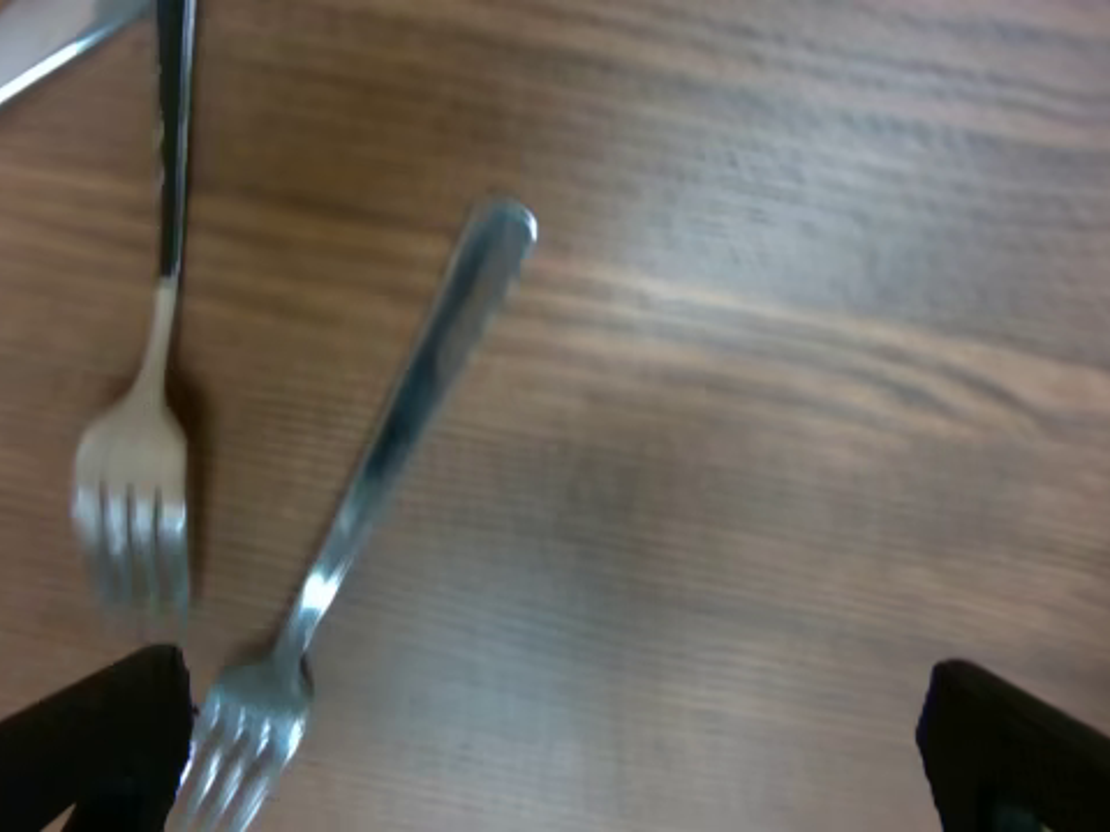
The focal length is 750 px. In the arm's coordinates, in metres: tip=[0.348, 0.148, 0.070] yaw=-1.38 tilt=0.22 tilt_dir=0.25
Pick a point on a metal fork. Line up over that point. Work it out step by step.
Metal fork: pixel (132, 447)
Going straight down, the gripper lands at: (560, 488)
Gap right in the picture: about -0.096 m
Gap up in the picture: about 0.008 m
Picture right, in the arm's axes = (cos(yaw), sin(yaw)) = (cos(-1.38), sin(-1.38)) = (0.190, -0.982)
Picture up, in the arm's axes = (-sin(yaw), cos(yaw)) = (0.982, 0.190)
Move = gap right * picture right + gap up * picture up = -0.096 * (0.190, -0.982) + 0.008 * (0.982, 0.190) = (-0.010, 0.096) m
New position = tip + move = (0.348, 0.148) + (-0.010, 0.096) = (0.338, 0.244) m
Distance to move = sqrt((-0.010)^2 + 0.096^2) = 0.097 m
Lined up before moving (within 0.02 m)? 0.097 >= 0.02, so no
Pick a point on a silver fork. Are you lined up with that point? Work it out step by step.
Silver fork: pixel (257, 712)
Going straight down, the gripper lands at: (560, 488)
Gap right in the picture: about -0.074 m
Gap up in the picture: about -0.060 m
Picture right, in the arm's axes = (cos(yaw), sin(yaw)) = (cos(-1.38), sin(-1.38)) = (0.190, -0.982)
Picture up, in the arm's axes = (-sin(yaw), cos(yaw)) = (0.982, 0.190)
Move = gap right * picture right + gap up * picture up = -0.074 * (0.190, -0.982) + (-0.060) * (0.982, 0.190) = (-0.073, 0.061) m
New position = tip + move = (0.348, 0.148) + (-0.073, 0.061) = (0.275, 0.209) m
Distance to move = sqrt((-0.073)^2 + 0.061^2) = 0.095 m
Lined up (within 0.02 m)? 0.095 >= 0.02, so no
